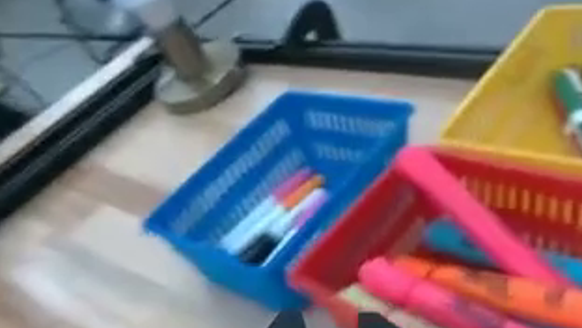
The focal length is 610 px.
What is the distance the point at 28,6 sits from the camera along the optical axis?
4.452 meters

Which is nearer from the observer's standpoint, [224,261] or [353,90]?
[224,261]

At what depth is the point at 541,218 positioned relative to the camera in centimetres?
30.5

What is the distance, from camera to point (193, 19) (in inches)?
141.10

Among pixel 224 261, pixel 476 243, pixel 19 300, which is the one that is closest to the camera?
pixel 476 243

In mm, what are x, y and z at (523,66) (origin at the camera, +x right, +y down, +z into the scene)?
(148, -61, 398)

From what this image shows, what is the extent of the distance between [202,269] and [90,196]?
21.6 cm

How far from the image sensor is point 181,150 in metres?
0.560

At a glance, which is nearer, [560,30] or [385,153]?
[385,153]

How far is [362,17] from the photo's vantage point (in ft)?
9.318

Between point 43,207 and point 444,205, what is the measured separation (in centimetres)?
40.0

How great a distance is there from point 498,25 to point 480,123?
84.55 inches

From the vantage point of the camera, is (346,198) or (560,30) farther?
(560,30)

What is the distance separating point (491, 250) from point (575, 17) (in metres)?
0.194

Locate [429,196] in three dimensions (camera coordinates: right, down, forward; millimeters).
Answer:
(72, 18, 319)

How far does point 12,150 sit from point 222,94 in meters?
0.253

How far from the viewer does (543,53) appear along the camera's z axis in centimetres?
41.4

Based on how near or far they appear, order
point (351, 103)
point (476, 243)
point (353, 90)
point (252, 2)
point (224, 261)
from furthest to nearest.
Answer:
point (252, 2)
point (353, 90)
point (351, 103)
point (224, 261)
point (476, 243)

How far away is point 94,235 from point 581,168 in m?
0.366

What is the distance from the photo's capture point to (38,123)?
71.0 centimetres

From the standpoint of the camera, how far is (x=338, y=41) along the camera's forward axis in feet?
1.910

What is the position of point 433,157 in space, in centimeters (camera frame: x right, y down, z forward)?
(7.5, -0.3, 32.6)

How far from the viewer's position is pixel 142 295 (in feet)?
1.346
